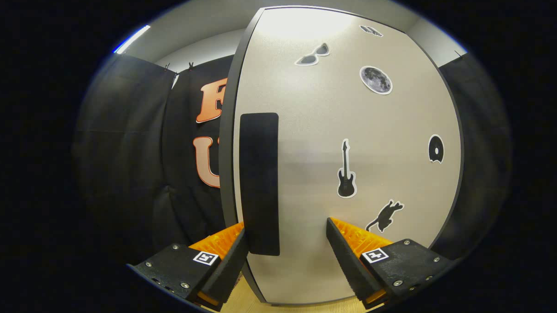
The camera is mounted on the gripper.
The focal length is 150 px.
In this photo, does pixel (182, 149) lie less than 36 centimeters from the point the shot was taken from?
no
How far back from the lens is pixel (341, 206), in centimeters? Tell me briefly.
In camera coordinates, pixel (341, 206) has a depth of 14.3 centimeters.
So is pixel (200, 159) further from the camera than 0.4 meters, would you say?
yes
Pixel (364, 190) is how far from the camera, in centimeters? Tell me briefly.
Pixel (364, 190) has a depth from the camera of 14.1 centimeters.
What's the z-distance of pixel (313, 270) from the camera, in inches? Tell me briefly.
The z-distance from the camera to pixel (313, 270) is 5.6 inches.
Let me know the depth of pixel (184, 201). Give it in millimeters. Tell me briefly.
From where the picture was taken, pixel (184, 201) is about 765 millimeters away.
